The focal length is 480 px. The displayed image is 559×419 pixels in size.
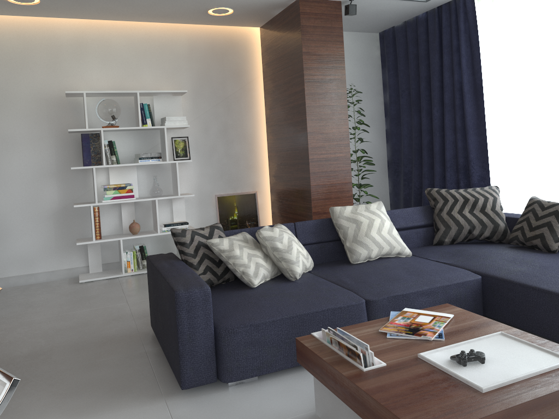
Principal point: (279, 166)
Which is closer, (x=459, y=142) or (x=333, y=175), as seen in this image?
(x=333, y=175)

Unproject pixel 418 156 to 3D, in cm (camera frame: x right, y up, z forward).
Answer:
(161, 12, 558)

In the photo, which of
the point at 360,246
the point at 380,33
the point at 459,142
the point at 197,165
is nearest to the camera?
the point at 360,246

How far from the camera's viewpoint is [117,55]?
4.98 metres

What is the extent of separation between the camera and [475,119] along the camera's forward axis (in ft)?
15.7

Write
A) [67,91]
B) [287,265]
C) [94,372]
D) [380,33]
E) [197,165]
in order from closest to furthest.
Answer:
[94,372] → [287,265] → [67,91] → [197,165] → [380,33]

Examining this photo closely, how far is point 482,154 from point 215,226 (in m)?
2.93

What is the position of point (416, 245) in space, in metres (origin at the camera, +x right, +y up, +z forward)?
(1.08, -0.62, 3.79)

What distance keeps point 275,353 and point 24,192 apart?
3409 millimetres

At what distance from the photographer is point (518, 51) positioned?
4.29 metres

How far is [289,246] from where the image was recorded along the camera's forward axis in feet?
9.98

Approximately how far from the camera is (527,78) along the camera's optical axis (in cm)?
429

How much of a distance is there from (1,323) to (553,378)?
354 centimetres

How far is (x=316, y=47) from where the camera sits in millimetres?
4577

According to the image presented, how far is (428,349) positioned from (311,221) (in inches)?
69.2

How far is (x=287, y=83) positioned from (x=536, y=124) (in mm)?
2312

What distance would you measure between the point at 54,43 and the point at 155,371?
3546mm

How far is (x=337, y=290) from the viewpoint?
275cm

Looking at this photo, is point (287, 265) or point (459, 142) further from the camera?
point (459, 142)

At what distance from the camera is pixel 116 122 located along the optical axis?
4773mm

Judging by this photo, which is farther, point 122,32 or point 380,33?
point 380,33

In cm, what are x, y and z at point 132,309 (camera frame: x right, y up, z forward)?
(-111, -108, 364)

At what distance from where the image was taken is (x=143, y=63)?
5.09m
